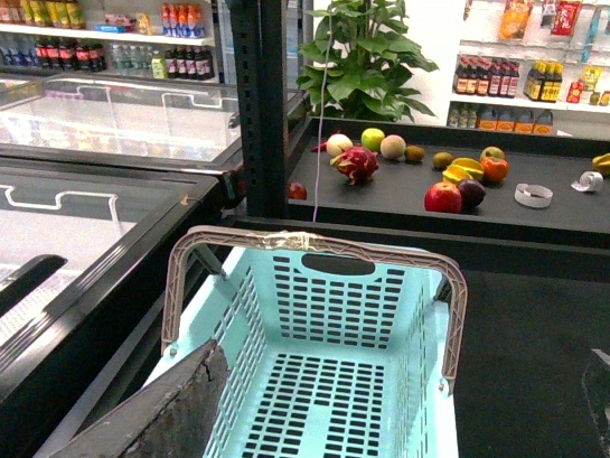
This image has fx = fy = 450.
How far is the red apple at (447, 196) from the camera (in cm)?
118.3
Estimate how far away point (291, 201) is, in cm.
105.2
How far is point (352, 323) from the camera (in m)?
0.709
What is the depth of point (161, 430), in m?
0.075
